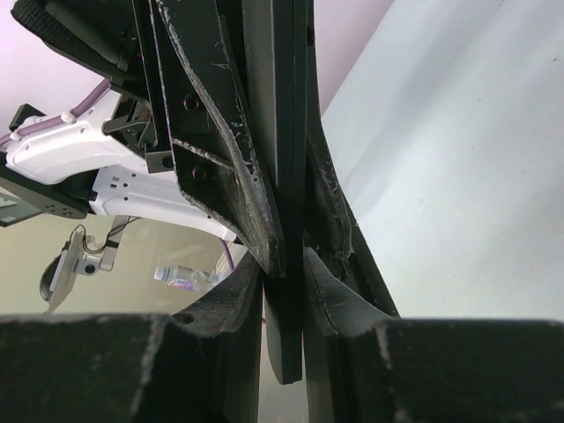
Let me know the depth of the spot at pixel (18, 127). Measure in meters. Approx. 0.372 m
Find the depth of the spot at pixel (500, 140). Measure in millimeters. Approx. 334 mm
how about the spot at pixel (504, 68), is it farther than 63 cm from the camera No
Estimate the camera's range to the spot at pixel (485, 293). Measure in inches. Approx. 12.0 in
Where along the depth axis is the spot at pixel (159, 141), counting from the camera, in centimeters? Approx. 16.1 cm
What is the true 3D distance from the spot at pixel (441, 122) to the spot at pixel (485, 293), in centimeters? Approx. 21.0 cm
